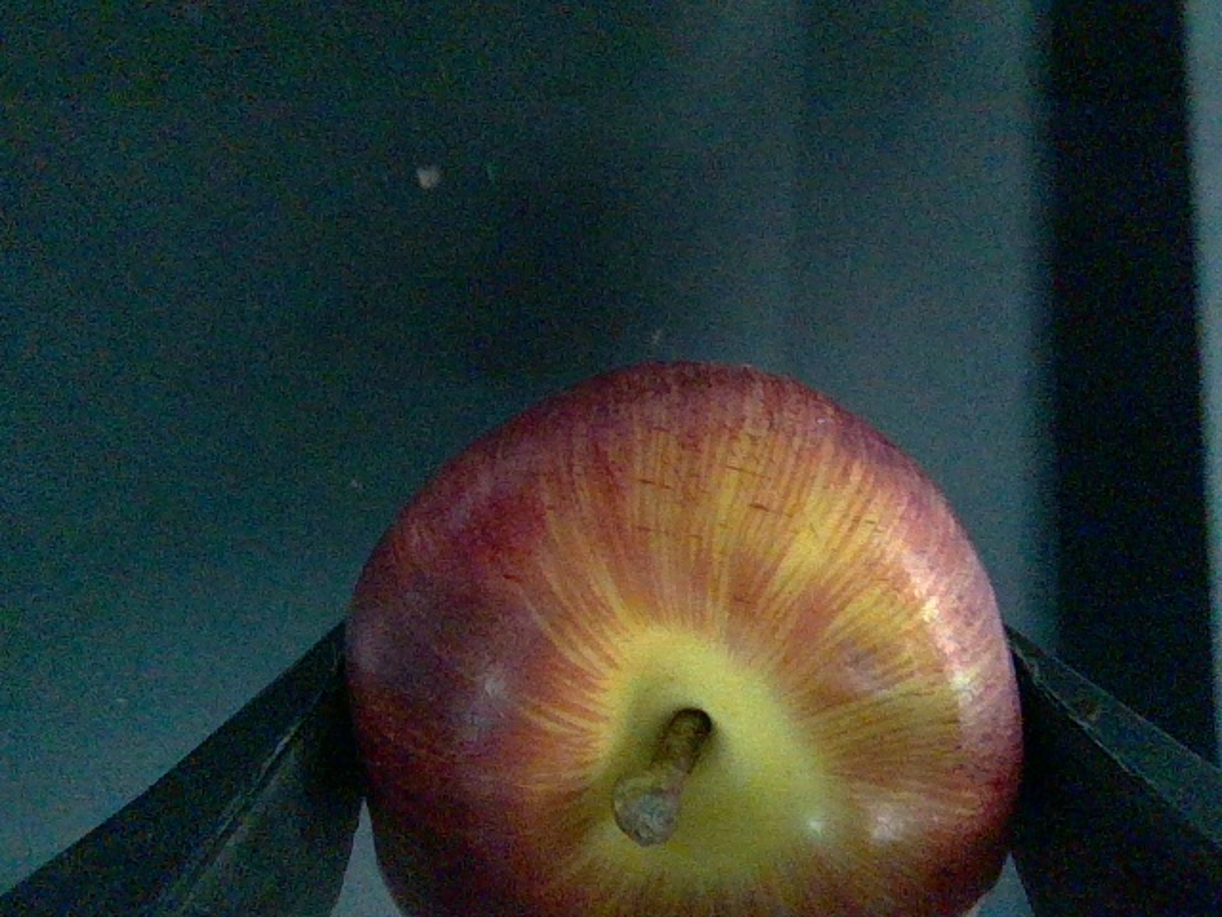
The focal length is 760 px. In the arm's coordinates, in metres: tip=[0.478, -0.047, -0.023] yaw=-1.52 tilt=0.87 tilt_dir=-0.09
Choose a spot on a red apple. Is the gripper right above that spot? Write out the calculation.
Red apple: pixel (678, 650)
Spot straight below the gripper: (670, 638)
Offset right in the image ≈ -0.007 m
Offset up in the image ≈ -0.005 m
Image right, in the arm's axes = (cos(yaw), sin(yaw)) = (cos(-1.52), sin(-1.52)) = (0.051, -0.999)
Image up, in the arm's axes = (-sin(yaw), cos(yaw)) = (0.999, 0.051)
Move = offset right × image right + offset up × image up = -0.007 × (0.051, -0.999) + (-0.005) × (0.999, 0.051) = (-0.005, 0.007) m
Target = tip + move = (0.478, -0.047) + (-0.005, 0.007) = (0.473, -0.040) m
Length of the move = √((-0.005)² + 0.007²) = 0.009 m
Lined up (within 0.02 m)? 0.009 < 0.02, so yes
